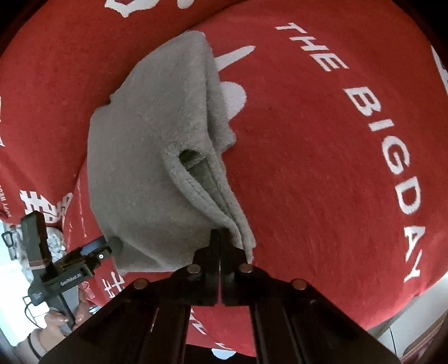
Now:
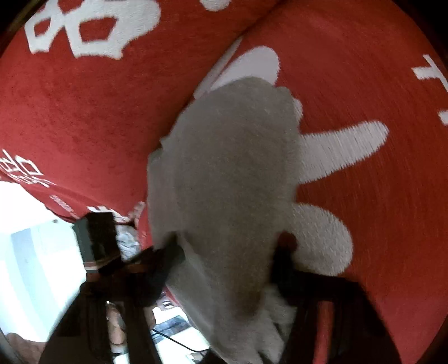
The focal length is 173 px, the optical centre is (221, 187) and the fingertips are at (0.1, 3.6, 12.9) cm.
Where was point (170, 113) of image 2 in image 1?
[128, 65]
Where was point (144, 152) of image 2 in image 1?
[95, 101]
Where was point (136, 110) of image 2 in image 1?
[110, 55]
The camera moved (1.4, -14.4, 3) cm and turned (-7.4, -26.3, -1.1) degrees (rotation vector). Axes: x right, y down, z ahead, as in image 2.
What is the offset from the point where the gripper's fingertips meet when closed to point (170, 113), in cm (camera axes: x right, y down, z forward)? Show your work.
Match in image 1: (128, 65)
Lens distortion: too large to triangulate
Estimated depth ≈ 19.3 cm
Right of the camera ≈ -6.3 cm
Down from the camera ≈ -9.1 cm
From the fingertips = (right, down, depth) - fingertips = (-6.3, -9.1, 19.3) - (0.1, 3.6, 12.9) = (-6.4, -12.7, 6.4) cm
Would closing now pinch that exact spot? no
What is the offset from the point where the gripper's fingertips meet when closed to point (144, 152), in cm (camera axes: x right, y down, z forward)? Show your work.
Match in image 1: (95, 101)
Lens distortion: too large to triangulate
Estimated depth ≈ 26.1 cm
Right of the camera ≈ -12.6 cm
Down from the camera ≈ -5.8 cm
From the fingertips = (right, down, depth) - fingertips = (-12.6, -5.8, 26.1) - (0.1, 3.6, 12.9) = (-12.7, -9.4, 13.2) cm
Would closing now pinch that exact spot? no
